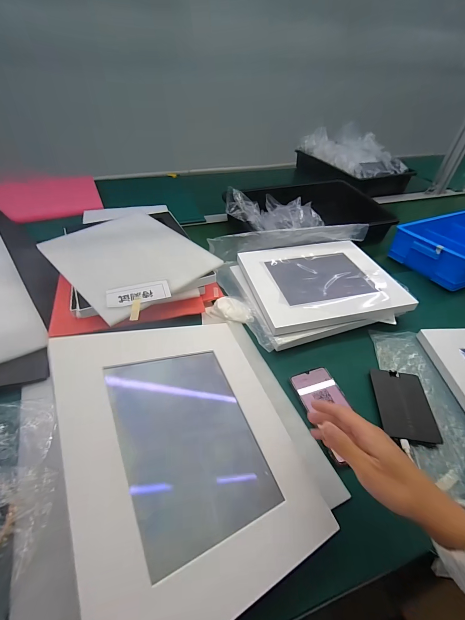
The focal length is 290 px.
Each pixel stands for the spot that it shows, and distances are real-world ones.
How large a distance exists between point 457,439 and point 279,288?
1.218ft

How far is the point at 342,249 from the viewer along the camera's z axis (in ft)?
2.27

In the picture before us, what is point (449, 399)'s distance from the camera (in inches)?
18.82

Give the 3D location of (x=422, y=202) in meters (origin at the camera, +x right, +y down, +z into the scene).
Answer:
(0.765, -0.433, 1.152)

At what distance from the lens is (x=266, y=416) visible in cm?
38.5

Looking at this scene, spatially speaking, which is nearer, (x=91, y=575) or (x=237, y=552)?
(x=91, y=575)

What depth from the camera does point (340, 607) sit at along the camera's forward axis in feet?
2.66

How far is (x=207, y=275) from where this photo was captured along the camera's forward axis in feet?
1.83

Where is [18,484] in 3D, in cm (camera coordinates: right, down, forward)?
(-26.4, 21.5, 35.2)

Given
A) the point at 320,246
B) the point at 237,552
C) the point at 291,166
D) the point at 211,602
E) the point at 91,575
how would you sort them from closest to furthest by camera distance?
the point at 91,575, the point at 211,602, the point at 237,552, the point at 320,246, the point at 291,166

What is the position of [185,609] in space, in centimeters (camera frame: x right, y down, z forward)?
(-4.0, 25.5, 24.4)

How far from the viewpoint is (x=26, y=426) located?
16.03 inches

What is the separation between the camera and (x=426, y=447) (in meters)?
0.42

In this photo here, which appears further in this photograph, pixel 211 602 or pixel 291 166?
pixel 291 166

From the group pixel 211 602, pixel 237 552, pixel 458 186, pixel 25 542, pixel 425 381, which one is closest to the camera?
pixel 211 602

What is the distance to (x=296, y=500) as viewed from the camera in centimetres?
32.3

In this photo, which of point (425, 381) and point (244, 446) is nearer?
point (244, 446)

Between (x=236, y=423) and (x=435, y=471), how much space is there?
0.29m

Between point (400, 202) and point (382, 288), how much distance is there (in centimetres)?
75.8

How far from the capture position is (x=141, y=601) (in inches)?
9.13

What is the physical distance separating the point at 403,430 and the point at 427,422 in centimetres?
4.4

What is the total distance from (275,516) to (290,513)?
1.8 centimetres

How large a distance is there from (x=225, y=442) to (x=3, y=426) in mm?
324
